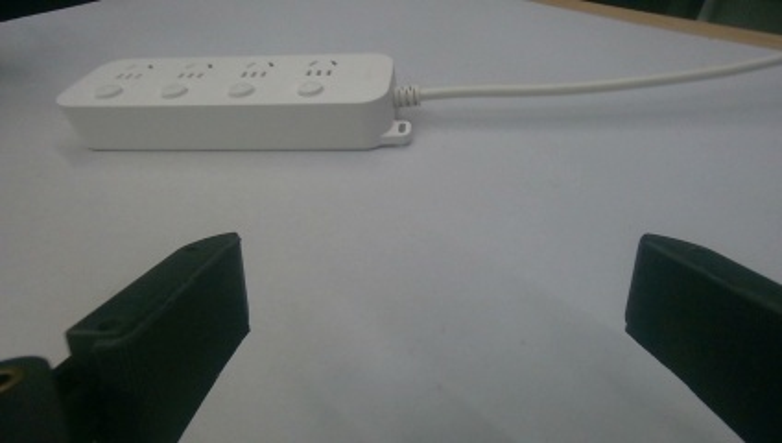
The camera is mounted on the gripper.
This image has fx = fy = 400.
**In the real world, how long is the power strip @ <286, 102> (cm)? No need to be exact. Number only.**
20

